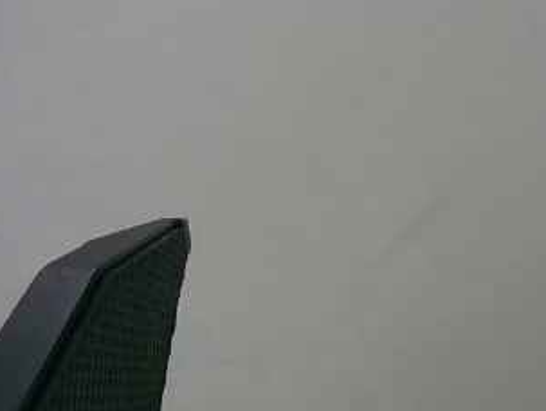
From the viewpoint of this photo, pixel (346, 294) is 17 cm away.
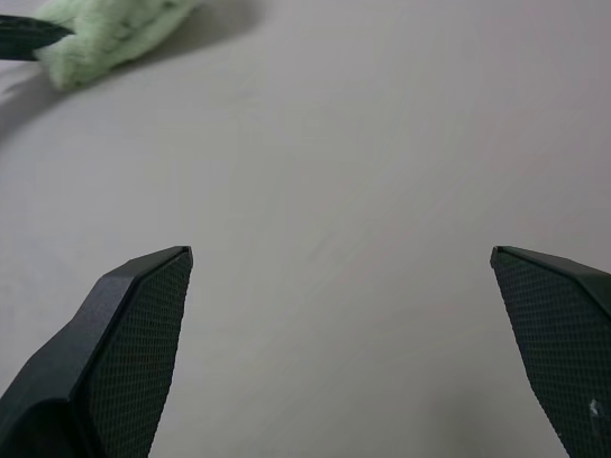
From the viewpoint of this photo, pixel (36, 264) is 22 cm away.
